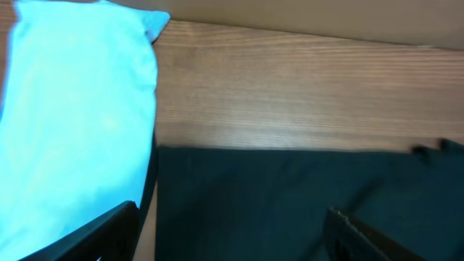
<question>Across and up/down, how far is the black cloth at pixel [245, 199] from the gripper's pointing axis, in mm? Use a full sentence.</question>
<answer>Aligning the claw with the black cloth at pixel [245, 199] in gripper coordinates takes 18mm to the right and 154mm down.</answer>
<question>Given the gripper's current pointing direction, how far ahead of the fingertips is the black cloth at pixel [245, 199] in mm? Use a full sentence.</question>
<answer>Along where the gripper points, the separation between its tips and the black cloth is 177mm.</answer>
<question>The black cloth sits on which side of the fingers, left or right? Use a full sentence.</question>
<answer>Measured against the claw, the black cloth lies right.</answer>
